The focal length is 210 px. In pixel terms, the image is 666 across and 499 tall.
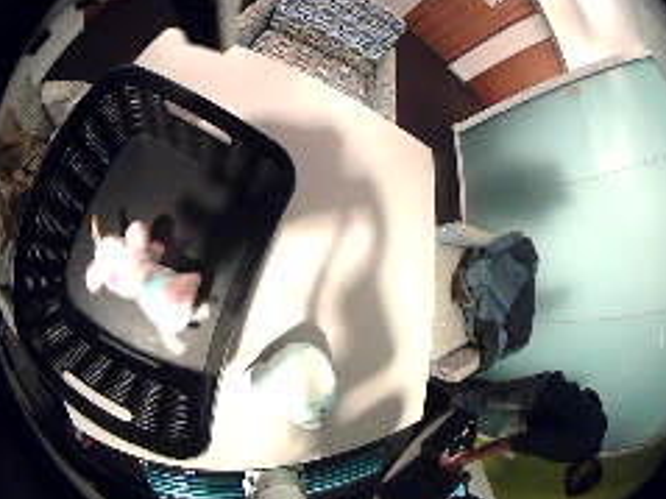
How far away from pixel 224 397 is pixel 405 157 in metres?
0.642

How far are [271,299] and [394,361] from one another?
301 mm

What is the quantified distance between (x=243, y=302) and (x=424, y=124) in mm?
2497

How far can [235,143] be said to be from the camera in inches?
8.68

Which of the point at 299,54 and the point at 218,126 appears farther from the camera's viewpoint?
the point at 299,54

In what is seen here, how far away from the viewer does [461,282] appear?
0.974 meters

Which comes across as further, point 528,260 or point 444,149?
point 444,149

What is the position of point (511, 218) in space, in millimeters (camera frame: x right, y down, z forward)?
(1650, -262, 1499)

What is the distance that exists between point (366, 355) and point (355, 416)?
0.139m

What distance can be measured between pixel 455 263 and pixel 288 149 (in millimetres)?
1104

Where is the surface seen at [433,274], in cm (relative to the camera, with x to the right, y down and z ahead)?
(26.1, 6.9, 50.7)

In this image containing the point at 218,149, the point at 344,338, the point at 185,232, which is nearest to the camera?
the point at 218,149

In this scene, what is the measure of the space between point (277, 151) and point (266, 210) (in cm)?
10.6

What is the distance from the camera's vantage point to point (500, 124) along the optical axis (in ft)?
5.115

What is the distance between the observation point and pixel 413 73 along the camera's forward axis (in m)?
2.048

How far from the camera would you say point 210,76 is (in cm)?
27.7

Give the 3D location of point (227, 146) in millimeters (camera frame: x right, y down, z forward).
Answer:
(-134, -124, 226)

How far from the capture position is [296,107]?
36.1 cm

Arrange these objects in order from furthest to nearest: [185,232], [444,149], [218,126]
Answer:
1. [444,149]
2. [185,232]
3. [218,126]

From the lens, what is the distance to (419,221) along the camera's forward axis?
50.0cm

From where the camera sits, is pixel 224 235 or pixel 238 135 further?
pixel 224 235

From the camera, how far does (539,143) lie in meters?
1.186

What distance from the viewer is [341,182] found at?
398mm
